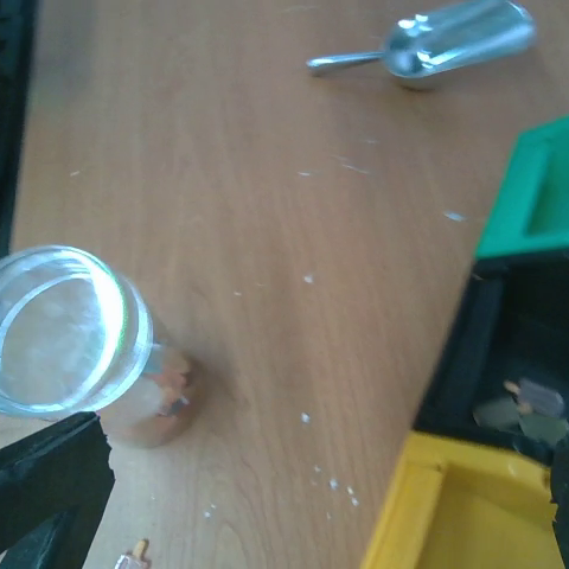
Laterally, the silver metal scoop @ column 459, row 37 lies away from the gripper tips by 9.9 centimetres right.
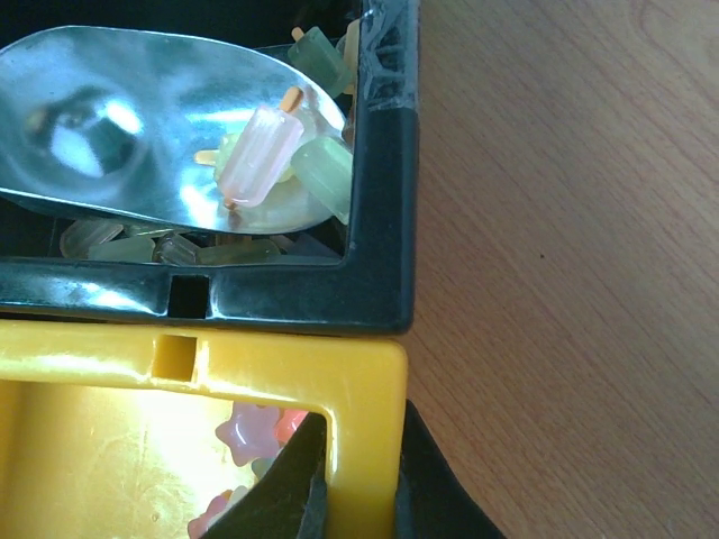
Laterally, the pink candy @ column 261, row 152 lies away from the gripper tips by 2.7 centimetres left.
